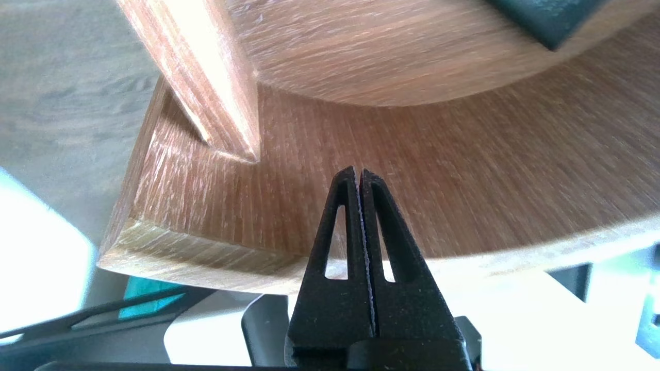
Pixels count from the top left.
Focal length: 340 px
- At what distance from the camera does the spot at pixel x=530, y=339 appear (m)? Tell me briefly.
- Roughly 0.188 m from the viewpoint.
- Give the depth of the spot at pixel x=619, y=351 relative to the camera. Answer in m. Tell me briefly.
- Approximately 0.170 m.
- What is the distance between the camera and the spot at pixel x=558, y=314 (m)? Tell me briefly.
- Around 0.192 m.
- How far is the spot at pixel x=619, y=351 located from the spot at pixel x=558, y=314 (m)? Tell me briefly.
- roughly 0.029 m
